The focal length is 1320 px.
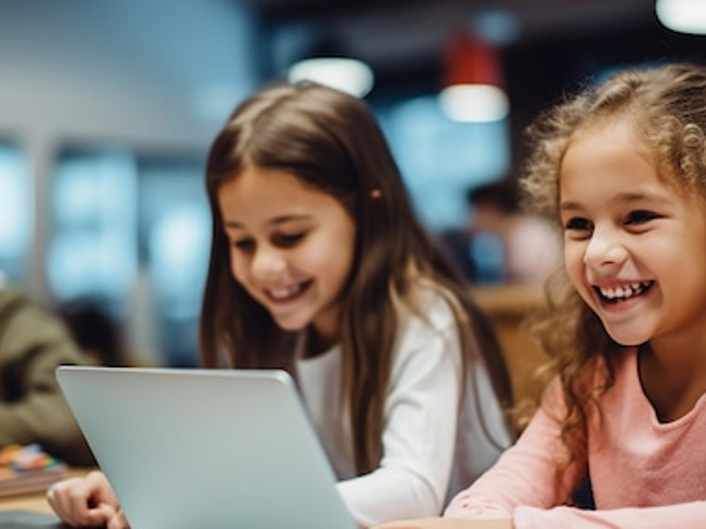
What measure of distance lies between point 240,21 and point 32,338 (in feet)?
16.9

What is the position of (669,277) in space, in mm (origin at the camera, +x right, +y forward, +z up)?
(287, 1191, -12)

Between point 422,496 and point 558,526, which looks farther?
point 422,496

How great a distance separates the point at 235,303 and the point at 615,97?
2.25 feet

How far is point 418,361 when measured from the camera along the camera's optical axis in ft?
5.10

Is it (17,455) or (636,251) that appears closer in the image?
(636,251)

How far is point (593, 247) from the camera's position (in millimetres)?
1198

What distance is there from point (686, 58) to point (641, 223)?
30 centimetres

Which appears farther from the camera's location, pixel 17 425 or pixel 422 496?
pixel 17 425

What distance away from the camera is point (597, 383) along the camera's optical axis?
1326 mm

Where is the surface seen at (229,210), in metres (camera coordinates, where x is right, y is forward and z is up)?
(-0.15, 1.63, 0.07)

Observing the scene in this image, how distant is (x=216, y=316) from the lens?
1787mm

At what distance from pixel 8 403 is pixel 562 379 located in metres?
1.19

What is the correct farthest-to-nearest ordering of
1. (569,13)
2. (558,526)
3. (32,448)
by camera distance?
(569,13), (32,448), (558,526)

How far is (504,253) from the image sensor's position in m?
5.62

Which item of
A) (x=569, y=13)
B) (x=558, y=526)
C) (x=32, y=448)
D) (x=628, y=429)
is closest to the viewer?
(x=558, y=526)

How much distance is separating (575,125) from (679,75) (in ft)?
0.37

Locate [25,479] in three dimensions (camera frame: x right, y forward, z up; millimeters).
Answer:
(-432, 1735, -284)

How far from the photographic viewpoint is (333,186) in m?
1.65

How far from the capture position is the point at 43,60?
6.30 m

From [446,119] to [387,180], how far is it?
199 inches

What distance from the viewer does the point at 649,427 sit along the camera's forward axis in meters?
1.26

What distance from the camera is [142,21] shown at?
6.71 m
